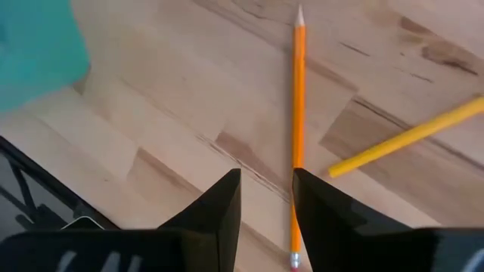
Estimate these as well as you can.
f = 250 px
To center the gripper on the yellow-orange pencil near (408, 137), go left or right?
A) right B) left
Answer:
A
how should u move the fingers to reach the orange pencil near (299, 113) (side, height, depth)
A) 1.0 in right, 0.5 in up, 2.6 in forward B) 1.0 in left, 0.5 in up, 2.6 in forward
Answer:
A
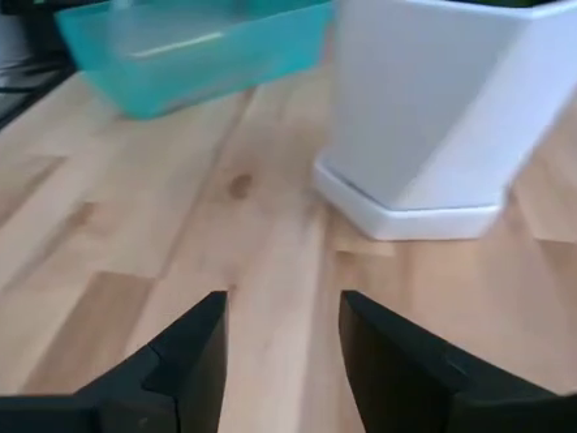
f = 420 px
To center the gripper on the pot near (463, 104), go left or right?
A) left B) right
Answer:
B
